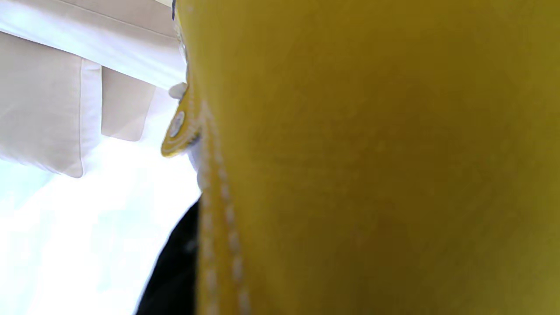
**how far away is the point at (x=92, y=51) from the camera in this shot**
Roughly 45.6 cm.

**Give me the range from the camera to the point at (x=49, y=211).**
50.4 cm or so.

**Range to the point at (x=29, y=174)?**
Somewhere near 47.7 cm.

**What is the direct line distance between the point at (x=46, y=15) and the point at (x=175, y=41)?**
Just about 22.3 cm.

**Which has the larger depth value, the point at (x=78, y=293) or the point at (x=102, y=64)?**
Farther: the point at (x=78, y=293)

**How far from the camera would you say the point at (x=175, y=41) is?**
That's 48.2 cm.

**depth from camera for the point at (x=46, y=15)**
The camera is 42.6 cm from the point at (x=46, y=15).

